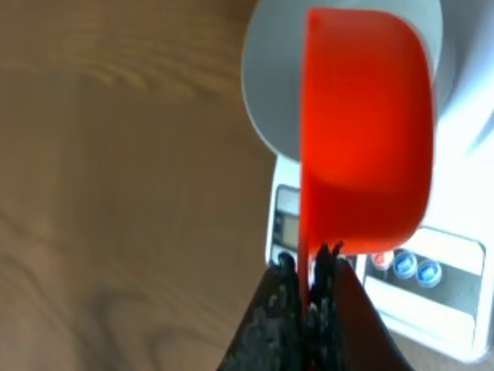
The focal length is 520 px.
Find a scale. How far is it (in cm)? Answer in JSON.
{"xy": [432, 280], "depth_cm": 27.3}
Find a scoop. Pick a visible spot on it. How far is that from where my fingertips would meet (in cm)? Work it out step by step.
Where the fingertips would meet: at (293, 308), depth: about 9.5 cm
Scoop: at (368, 98), depth: about 10.5 cm
Ahead = object depth - fingertip depth = 10.5 - 9.5 = 1.0 cm
Right of the fingertips: about 1.5 cm
Down from the fingertips: about -3.9 cm
Distance = sqrt(ahead^2 + right^2 + down^2) = sqrt(1.0^2 + 1.5^2 + (-3.9)^2) = 4.3 cm
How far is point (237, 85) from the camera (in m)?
0.417
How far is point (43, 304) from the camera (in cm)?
56.4
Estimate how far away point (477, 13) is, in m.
0.256
